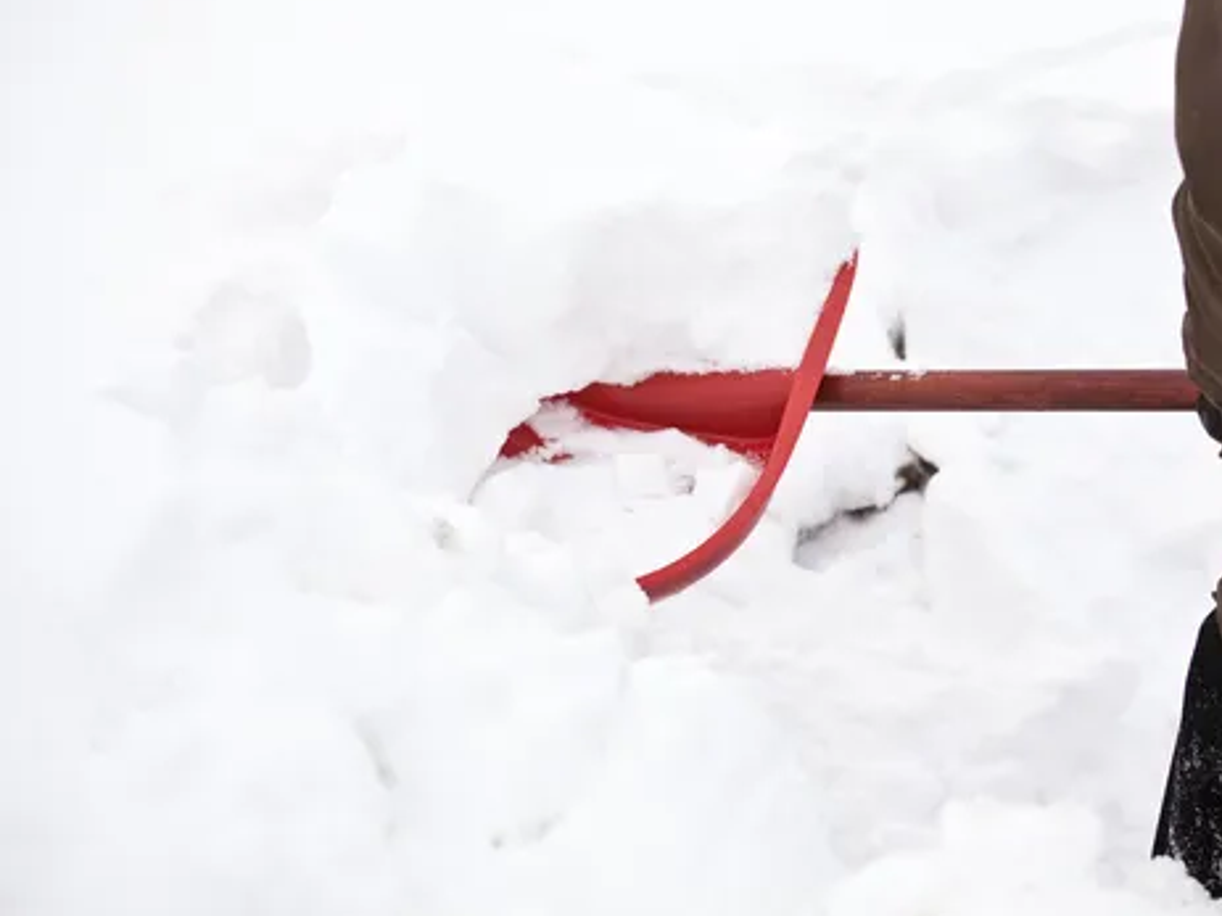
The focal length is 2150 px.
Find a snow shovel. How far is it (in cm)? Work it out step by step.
Pixel: (808, 389)
Edges: (502, 458), (1183, 373)
Apparent size = √((1183 - 502)² + (458 - 373)²) = 686 px
Physical size ≈ 64.9 cm
Depth = focal length × physical size / apparent size = 2150 × 64.9 / 686 = 203.4 cm
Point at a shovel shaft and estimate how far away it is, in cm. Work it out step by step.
Pixel: (1009, 392)
Edges: (819, 392), (1196, 389)
Apparent size = √((1196 - 819)² + (392 - 389)²) = 377 px
Physical size ≈ 34.5 cm
Depth = focal length × physical size / apparent size = 2150 × 34.5 / 377 = 196.8 cm
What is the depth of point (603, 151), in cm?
232.9
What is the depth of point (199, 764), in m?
1.50
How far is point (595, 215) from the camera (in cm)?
219.0
